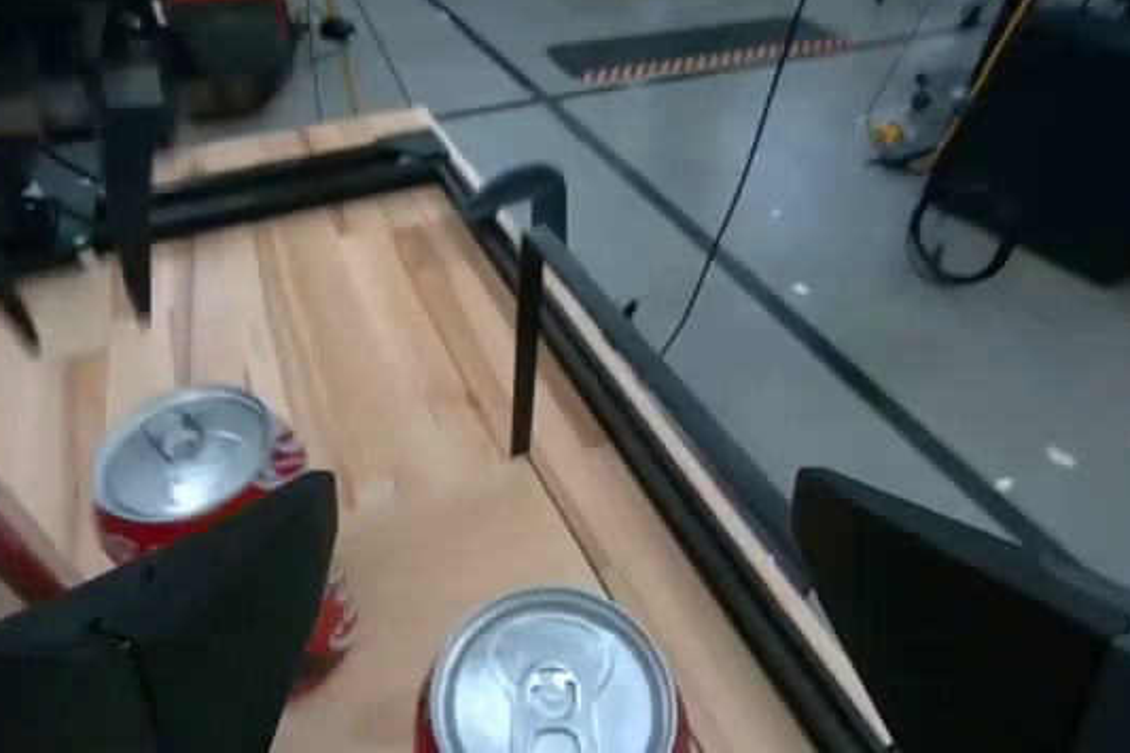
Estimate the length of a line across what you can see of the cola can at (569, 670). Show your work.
True size ≈ 5.5 cm
Edge pixels: (431, 670), (668, 670)
Size in pixels = 668 - 431 = 237 px
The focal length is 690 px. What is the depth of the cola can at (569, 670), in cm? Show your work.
Depth = focal length × true size / size in pixels = 690 × 5.5 / 237 = 16.0 cm
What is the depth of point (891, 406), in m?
1.598
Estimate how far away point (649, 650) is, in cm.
16.1
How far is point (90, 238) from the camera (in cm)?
56.8
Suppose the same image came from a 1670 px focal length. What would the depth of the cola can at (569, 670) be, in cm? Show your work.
Depth = focal length × true size / size in pixels = 1670 × 5.5 / 237 = 38.8 cm
